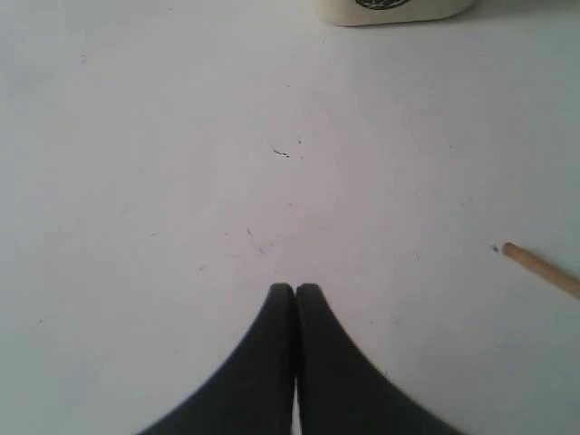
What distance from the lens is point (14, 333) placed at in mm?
245

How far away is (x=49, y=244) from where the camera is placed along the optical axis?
285 mm

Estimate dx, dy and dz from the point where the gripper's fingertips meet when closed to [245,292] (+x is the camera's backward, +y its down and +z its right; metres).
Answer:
(-0.122, 0.020, -0.025)

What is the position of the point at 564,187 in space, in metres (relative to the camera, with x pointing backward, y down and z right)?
(-0.259, -0.006, 0.159)

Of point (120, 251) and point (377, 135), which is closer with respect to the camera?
point (120, 251)

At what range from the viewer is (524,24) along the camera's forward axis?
0.37 meters

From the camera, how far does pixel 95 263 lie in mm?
270

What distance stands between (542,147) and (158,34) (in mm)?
358

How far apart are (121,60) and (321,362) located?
1.362 feet

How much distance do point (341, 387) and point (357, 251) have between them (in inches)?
7.11

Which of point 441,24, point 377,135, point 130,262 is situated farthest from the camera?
point 441,24

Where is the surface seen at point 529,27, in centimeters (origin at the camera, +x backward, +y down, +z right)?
(-36.7, -13.8, 19.6)

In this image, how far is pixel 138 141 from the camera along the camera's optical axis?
34.1 cm

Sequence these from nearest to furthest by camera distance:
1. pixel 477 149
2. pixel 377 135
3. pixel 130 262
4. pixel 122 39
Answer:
pixel 130 262 → pixel 477 149 → pixel 377 135 → pixel 122 39

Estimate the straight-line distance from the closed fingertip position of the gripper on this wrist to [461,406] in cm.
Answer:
11.7

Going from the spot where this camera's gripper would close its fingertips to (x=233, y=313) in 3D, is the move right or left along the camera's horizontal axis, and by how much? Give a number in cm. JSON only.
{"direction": "left", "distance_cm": 3.1}

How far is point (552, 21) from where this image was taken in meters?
0.37

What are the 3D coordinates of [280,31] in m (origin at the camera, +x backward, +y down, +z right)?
(-0.420, -0.156, -0.007)

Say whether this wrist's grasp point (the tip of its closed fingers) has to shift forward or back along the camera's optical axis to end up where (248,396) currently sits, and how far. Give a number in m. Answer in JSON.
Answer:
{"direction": "back", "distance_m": 0.051}

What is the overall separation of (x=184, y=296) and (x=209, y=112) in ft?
0.53

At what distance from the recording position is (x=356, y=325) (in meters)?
0.22

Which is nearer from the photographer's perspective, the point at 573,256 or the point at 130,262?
the point at 573,256

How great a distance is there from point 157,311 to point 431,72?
0.26 metres

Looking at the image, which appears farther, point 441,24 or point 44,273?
point 441,24

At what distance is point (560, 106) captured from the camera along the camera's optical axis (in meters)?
0.30

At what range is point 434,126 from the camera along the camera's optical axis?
0.31 metres

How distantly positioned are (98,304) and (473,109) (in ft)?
0.89
